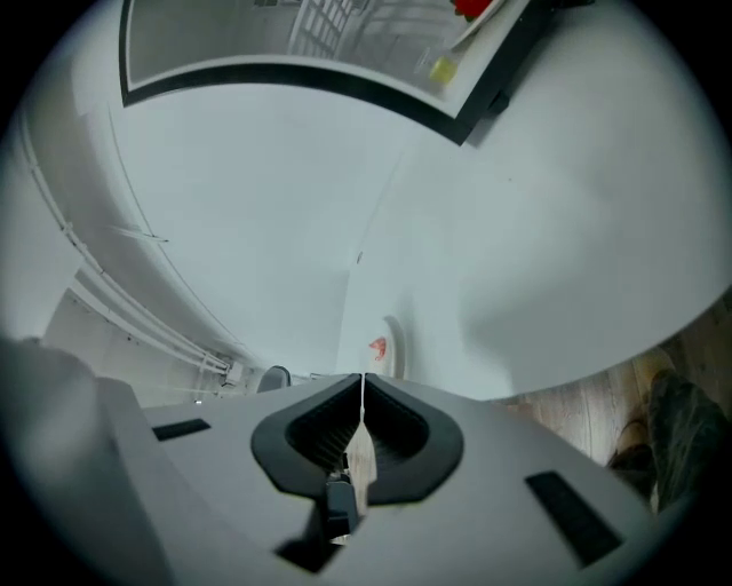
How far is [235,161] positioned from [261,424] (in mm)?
766

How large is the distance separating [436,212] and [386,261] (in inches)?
6.85

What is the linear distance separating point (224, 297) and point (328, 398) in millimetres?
1640

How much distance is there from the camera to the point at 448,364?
142mm

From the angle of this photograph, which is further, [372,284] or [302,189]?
[302,189]

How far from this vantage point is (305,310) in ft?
4.167

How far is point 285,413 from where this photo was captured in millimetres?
57

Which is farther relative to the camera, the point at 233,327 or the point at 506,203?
the point at 233,327

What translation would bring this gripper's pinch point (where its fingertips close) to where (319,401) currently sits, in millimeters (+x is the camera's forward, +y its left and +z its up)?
(-36, 14, 2)

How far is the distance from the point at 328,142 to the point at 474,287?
55.7 centimetres

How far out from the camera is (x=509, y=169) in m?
0.105

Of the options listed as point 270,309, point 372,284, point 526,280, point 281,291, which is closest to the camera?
point 526,280

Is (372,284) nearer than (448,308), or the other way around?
(448,308)

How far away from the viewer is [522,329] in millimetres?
86

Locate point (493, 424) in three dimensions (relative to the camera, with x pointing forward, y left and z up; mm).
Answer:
(46, -48, -50)

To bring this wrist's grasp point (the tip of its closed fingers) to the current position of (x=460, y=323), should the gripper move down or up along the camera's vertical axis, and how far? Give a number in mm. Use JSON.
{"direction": "up", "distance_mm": 24}

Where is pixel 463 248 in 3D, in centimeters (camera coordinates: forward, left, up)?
(15.5, -9.6, 4.1)

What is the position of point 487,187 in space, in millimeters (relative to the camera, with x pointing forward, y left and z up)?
(130, -115, 98)

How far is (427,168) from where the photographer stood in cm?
26.3

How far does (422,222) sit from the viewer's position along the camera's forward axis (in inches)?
9.76

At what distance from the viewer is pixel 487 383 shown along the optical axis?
0.325ft

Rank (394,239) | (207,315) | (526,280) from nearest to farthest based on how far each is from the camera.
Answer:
(526,280), (394,239), (207,315)

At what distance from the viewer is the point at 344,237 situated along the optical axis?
718 millimetres

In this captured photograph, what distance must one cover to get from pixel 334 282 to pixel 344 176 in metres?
0.580

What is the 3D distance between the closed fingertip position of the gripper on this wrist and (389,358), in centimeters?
13.8

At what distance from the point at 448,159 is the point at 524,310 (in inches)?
9.08

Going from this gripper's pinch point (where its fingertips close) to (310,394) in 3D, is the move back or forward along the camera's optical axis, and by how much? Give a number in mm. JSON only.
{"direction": "back", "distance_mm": 31}
